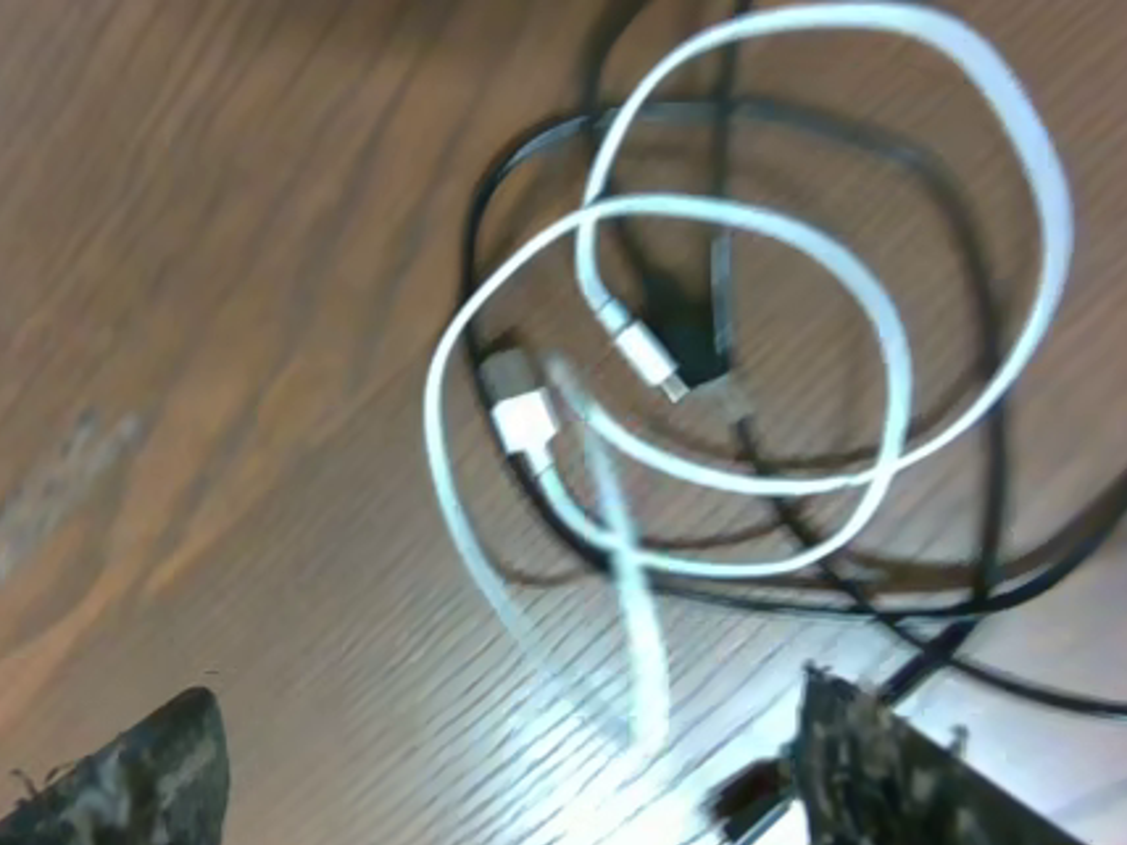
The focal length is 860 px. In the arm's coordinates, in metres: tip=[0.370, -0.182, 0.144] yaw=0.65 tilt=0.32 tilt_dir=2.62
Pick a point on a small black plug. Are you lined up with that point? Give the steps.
Small black plug: at (738, 806)
Going straight down, the gripper lands at: (563, 521)
Offset right in the picture ≈ 0.053 m
Offset up in the picture ≈ -0.087 m
Picture right, in the arm's axes = (cos(yaw), sin(yaw)) = (cos(0.65), sin(0.65)) = (0.796, 0.605)
Picture up, in the arm's axes = (-sin(yaw), cos(yaw)) = (-0.605, 0.796)
Move = offset right × picture right + offset up × picture up = 0.053 × (0.796, 0.605) + (-0.087) × (-0.605, 0.796) = (0.095, -0.037) m
Goal = tip + move = (0.370, -0.182) + (0.095, -0.037) = (0.465, -0.219) m
Distance to move = √(0.095² + (-0.037)²) = 0.102 m
Lined up (within 0.02 m)? 0.102 ≥ 0.02, so no
